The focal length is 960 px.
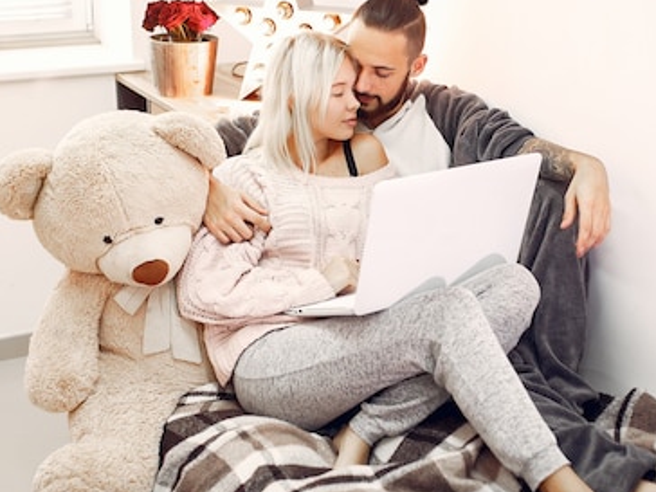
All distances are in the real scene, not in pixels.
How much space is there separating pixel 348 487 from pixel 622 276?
0.74m

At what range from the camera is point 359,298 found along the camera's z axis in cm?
154

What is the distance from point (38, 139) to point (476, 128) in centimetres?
128

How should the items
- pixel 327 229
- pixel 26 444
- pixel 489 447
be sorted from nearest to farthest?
pixel 489 447, pixel 327 229, pixel 26 444

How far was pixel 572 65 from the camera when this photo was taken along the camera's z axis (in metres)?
1.92

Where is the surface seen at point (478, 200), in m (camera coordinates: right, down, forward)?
(0.25, -0.08, 1.60)

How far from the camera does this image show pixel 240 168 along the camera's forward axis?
1.90 metres

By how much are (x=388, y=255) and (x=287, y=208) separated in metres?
0.36

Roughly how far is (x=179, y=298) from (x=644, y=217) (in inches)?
34.7

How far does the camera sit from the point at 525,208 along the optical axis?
171cm

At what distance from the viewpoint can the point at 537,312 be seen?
71.2 inches

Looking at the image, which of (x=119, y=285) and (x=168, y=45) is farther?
(x=168, y=45)

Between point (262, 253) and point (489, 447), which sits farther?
point (262, 253)

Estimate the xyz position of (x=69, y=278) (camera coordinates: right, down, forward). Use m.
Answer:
(-0.47, 0.06, 1.78)

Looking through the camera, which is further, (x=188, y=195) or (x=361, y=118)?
(x=361, y=118)

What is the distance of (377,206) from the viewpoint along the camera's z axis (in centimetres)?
146

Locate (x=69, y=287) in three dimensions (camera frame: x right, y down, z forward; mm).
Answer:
(-468, 76, 1762)

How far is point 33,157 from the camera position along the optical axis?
1.63 m

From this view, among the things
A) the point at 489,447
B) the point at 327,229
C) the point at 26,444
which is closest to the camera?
the point at 489,447

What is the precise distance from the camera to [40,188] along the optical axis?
1658 mm

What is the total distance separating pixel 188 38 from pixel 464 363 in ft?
4.35

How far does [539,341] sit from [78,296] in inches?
33.7

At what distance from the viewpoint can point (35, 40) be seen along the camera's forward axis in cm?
289
